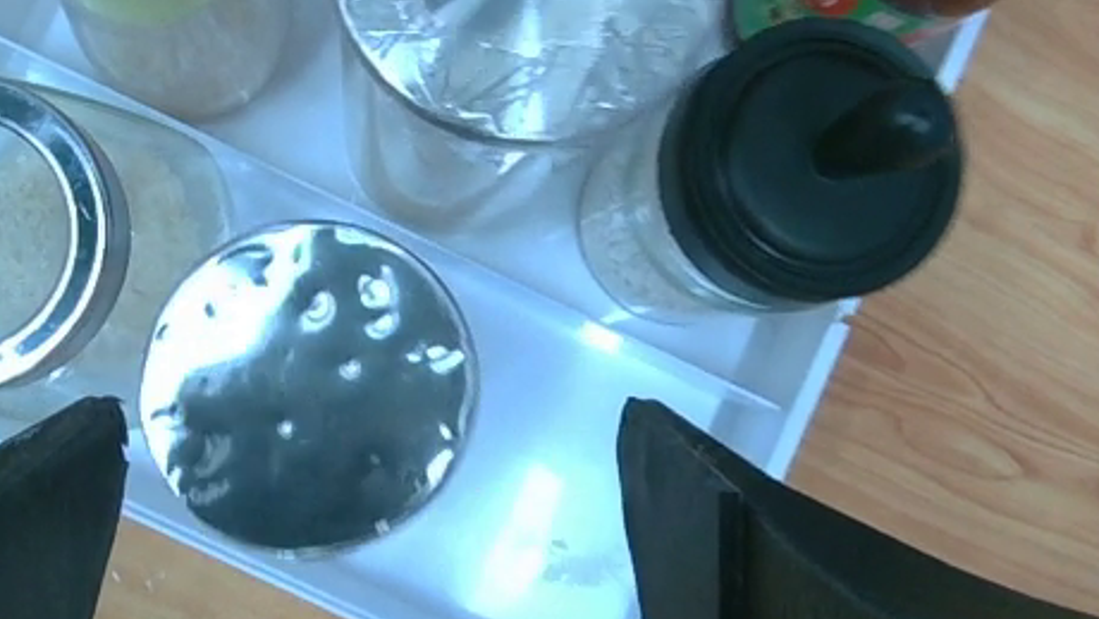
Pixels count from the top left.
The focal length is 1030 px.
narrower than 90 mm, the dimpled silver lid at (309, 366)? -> yes
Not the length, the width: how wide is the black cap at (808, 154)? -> approximately 63 mm
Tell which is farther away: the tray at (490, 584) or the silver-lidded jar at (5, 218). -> the tray
